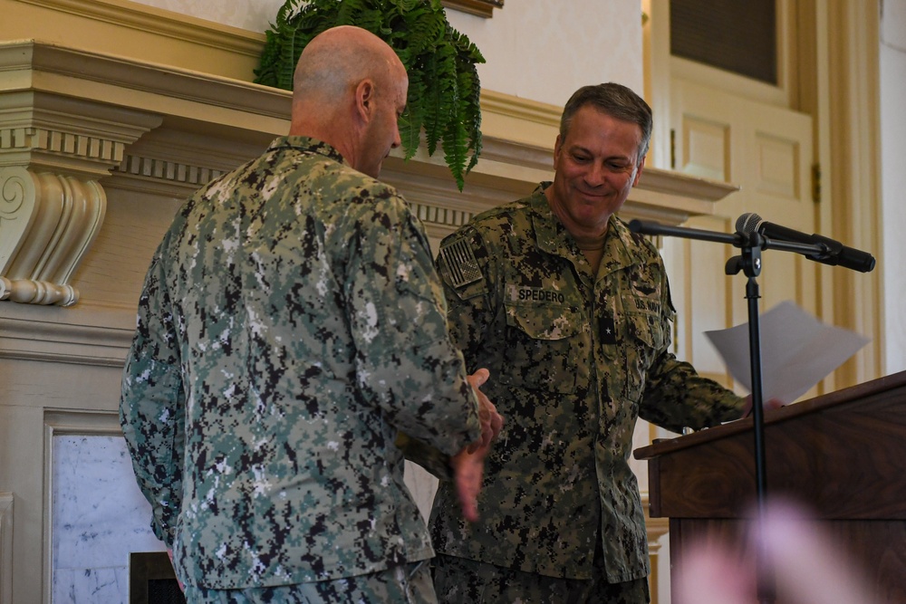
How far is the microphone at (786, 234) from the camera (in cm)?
501.3
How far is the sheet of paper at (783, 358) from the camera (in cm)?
506.1
